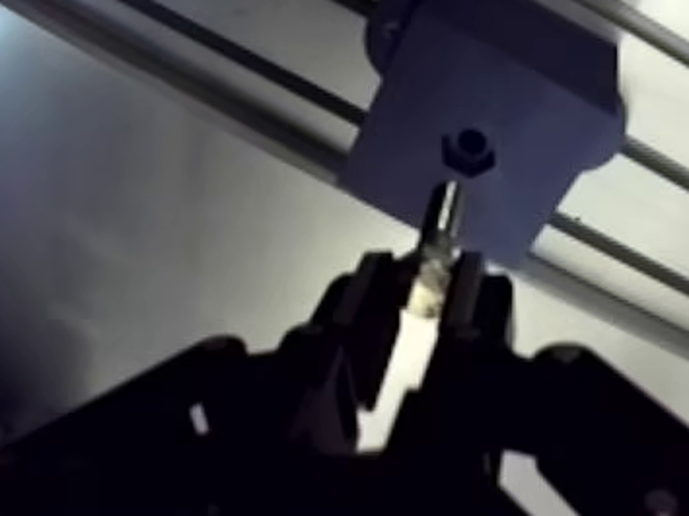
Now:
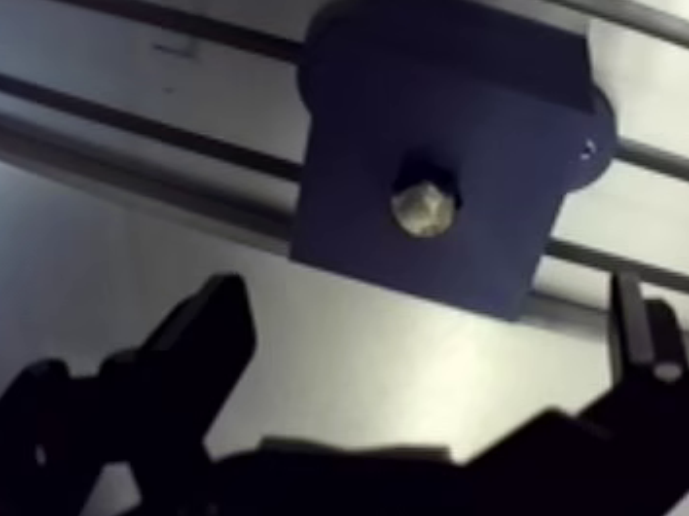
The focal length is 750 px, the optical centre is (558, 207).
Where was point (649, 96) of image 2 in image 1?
[656, 105]
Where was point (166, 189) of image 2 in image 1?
[218, 99]
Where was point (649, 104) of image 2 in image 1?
[655, 111]
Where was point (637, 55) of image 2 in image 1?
[653, 68]
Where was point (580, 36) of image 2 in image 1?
[612, 44]
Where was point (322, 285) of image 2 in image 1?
[341, 209]
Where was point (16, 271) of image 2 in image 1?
[56, 146]
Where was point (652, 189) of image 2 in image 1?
[642, 183]
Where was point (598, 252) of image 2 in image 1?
[585, 227]
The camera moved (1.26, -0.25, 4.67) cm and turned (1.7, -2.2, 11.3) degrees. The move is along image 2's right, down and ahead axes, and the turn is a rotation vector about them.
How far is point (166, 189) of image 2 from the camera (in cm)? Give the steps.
Same point in image 1: (218, 99)
Lens distortion: too large to triangulate
Estimated depth ≈ 28.8 cm
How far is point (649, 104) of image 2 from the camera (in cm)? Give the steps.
Same point in image 1: (655, 111)
Lens distortion: small
Without the rotation = (655, 111) rotated by (-1.7, 2.2, -11.3) degrees = (665, 113)
Shift in x = 665 - 649 = 16 px
Pixels from centre = 665 - 558 = 107 px
Depth = (focal length * move right - pixels from centre * move ahead) / shift = (750 * 1.26 - 107 * 4.67) / 16 = (945 - 499.69) / 16 = 445.31 / 16 = 27.8 cm
